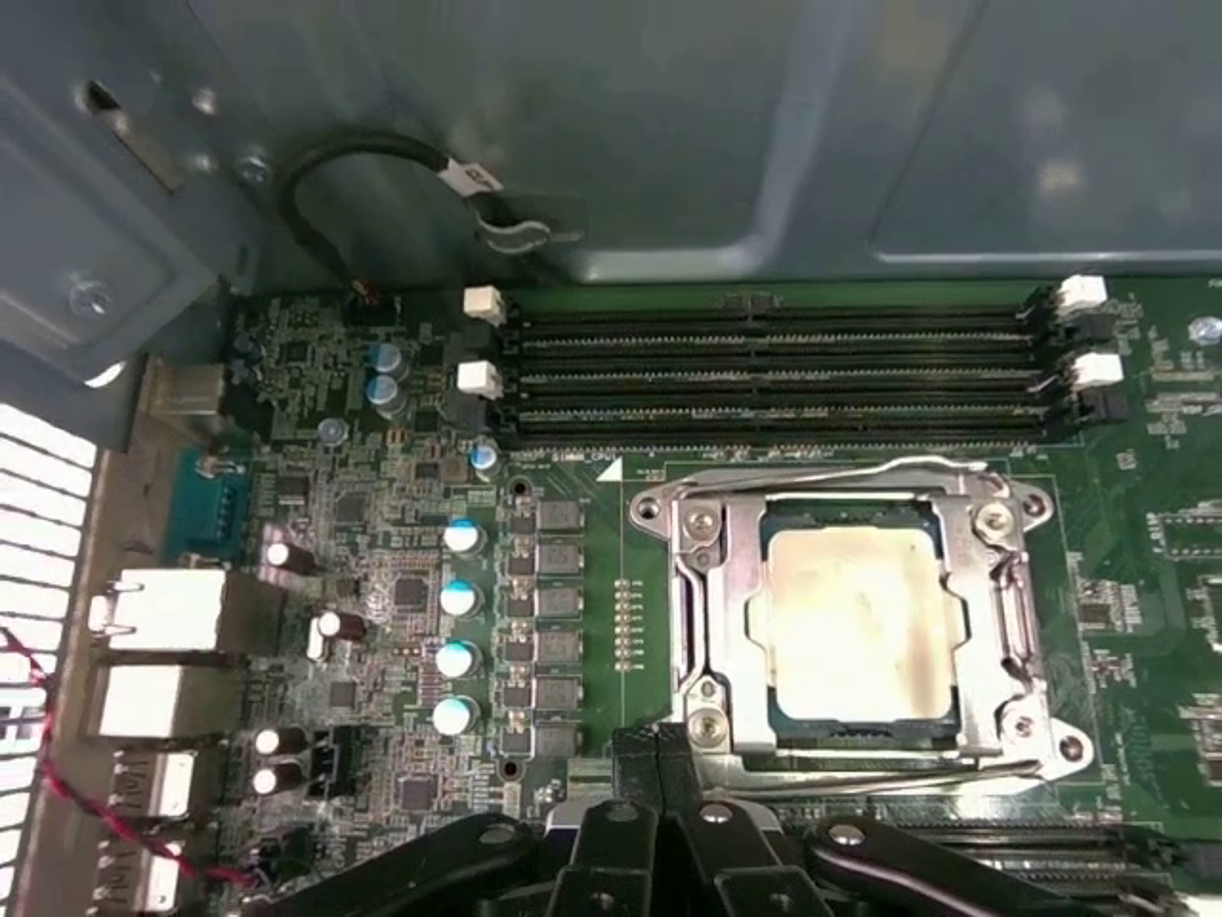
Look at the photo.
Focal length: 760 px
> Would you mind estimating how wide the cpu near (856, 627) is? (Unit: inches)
1.9 in.
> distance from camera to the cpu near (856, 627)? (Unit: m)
0.170 m.
